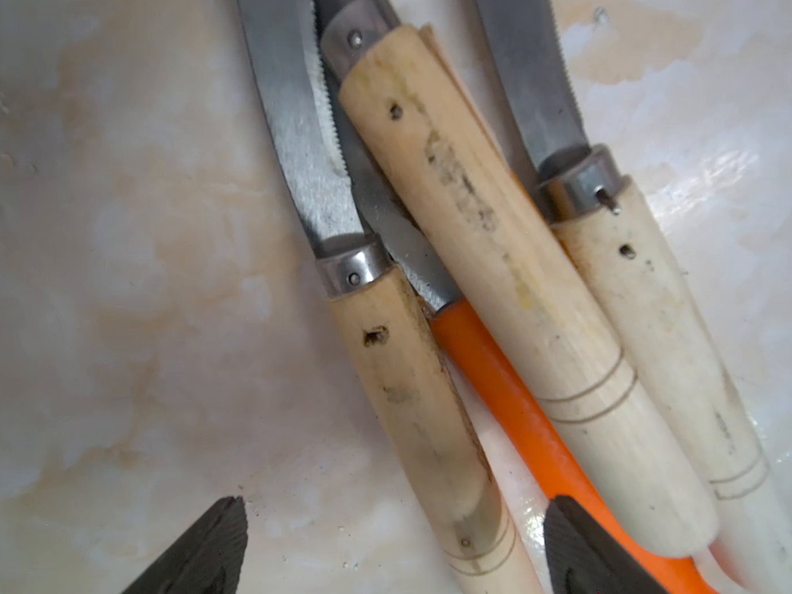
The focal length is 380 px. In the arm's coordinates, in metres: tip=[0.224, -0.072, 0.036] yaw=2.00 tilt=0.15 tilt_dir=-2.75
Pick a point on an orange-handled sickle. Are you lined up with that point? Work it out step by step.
Orange-handled sickle: pixel (464, 338)
Spot straight below the gripper: (389, 447)
Offset right in the image ≈ 0.020 m
Offset up in the image ≈ 0.038 m
Image right, in the arm's axes = (cos(yaw), sin(yaw)) = (cos(2.00), sin(2.00)) = (-0.416, 0.909)
Image up, in the arm's axes = (-sin(yaw), cos(yaw)) = (-0.909, -0.416)
Move = offset right × image right + offset up × image up = 0.020 × (-0.416, 0.909) + 0.038 × (-0.909, -0.416) = (-0.043, 0.002) m
Goal = tip + move = (0.224, -0.072) + (-0.043, 0.002) = (0.181, -0.070) m
Length of the move = √((-0.043)² + 0.002²) = 0.043 m
Lined up (within 0.02 m)? 0.043 ≥ 0.02, so no
